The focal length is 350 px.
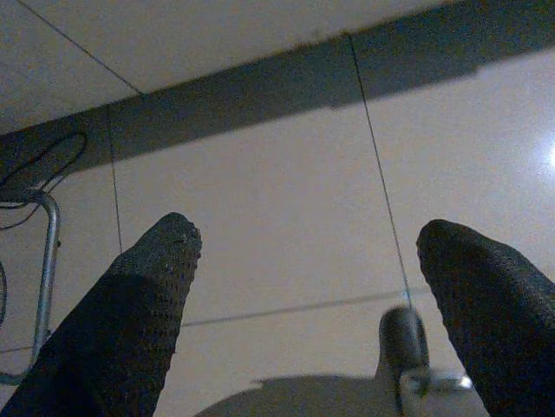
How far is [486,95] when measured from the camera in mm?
613

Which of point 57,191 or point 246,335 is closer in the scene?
point 246,335

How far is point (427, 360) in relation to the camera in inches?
23.06

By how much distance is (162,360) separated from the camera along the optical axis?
78mm

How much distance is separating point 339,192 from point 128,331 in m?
0.611

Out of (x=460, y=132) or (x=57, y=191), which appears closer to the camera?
(x=460, y=132)

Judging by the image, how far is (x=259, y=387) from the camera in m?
0.646

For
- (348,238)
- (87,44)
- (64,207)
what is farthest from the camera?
(64,207)

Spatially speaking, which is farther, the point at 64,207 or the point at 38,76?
the point at 64,207

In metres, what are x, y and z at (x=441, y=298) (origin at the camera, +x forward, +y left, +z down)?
(0.092, -0.044, 0.024)

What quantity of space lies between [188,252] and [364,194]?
583 millimetres

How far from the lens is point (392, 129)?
0.645m

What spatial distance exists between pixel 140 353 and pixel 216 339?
65.3 centimetres

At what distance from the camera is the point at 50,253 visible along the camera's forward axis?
2.497ft

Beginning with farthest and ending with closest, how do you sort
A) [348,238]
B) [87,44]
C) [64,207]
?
[64,207] > [348,238] > [87,44]

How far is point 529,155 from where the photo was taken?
23.16 inches

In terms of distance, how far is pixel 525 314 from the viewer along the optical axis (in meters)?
0.062

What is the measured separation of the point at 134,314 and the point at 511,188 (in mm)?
679

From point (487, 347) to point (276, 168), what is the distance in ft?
2.062

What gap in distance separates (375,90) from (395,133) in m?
0.091

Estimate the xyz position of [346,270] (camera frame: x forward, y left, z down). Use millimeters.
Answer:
(636, -127, 114)

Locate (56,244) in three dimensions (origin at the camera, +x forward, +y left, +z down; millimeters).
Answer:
(773, 487, 81)

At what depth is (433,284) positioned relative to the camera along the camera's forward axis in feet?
0.317
